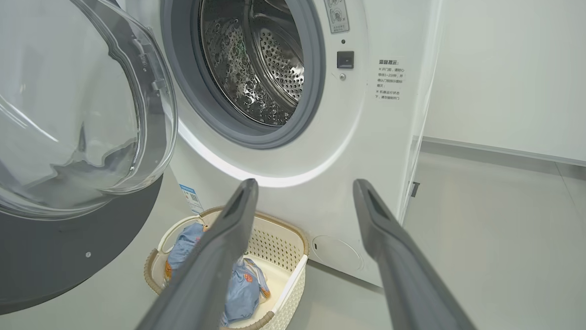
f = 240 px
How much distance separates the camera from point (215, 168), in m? 0.543
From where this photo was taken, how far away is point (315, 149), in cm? 41.1
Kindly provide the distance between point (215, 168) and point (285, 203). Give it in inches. 7.1
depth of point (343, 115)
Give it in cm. 35.6
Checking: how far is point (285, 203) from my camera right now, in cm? 48.7
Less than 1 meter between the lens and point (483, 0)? Yes.
